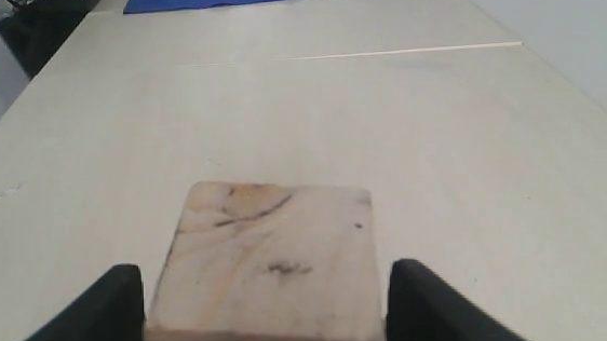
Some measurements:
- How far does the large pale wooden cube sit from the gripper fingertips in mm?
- I'd put it at 35 mm.
